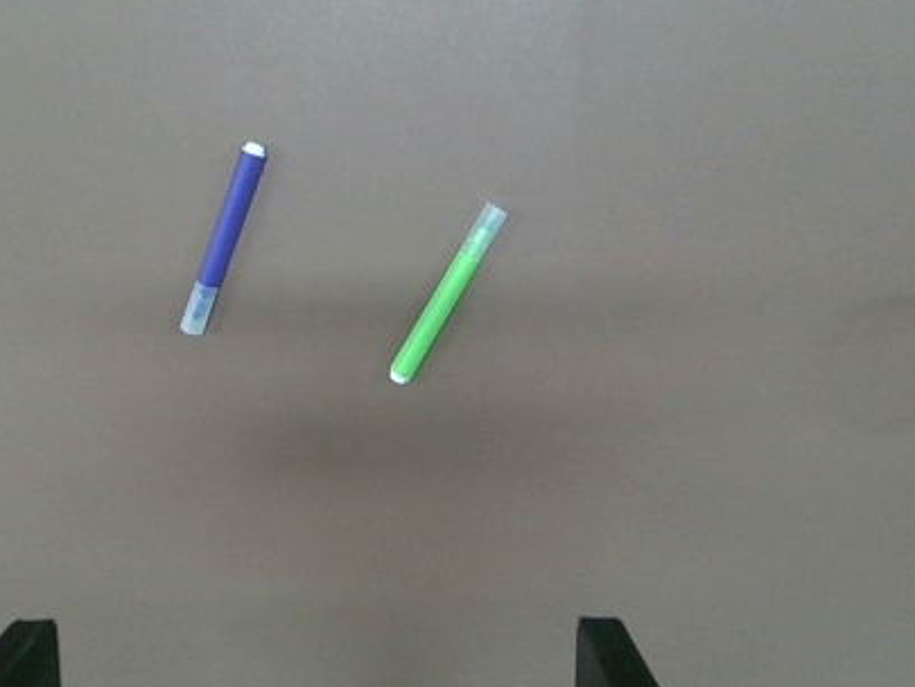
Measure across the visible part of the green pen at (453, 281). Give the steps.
Actual span ≈ 13.0 cm
Edge pixels: (395, 382), (497, 208)
Span in pixels = √((497 − 395)² + (382 − 208)²) = 202 px
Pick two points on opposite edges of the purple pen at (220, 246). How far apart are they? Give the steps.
Actual span ≈ 13.2 cm
Edge pixels: (190, 332), (258, 143)
Span in pixels = √((258 − 190)² + (332 − 143)²) = 201 px
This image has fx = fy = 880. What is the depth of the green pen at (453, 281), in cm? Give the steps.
Distance = focal length × actual span ÷ span in pixels = 880 × 13.0 ÷ 202 = 56.6 cm
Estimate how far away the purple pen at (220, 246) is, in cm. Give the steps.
Distance = focal length × actual span ÷ span in pixels = 880 × 13.2 ÷ 201 = 57.8 cm
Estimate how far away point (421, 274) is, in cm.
56.6
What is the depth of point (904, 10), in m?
0.51
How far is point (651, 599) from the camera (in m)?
0.61
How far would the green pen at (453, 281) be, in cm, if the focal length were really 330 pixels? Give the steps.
Distance = focal length × actual span ÷ span in pixels = 330 × 13.0 ÷ 202 = 21.2 cm
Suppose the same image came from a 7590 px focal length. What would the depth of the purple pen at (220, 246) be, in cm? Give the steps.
Distance = focal length × actual span ÷ span in pixels = 7590 × 13.2 ÷ 201 = 498.4 cm
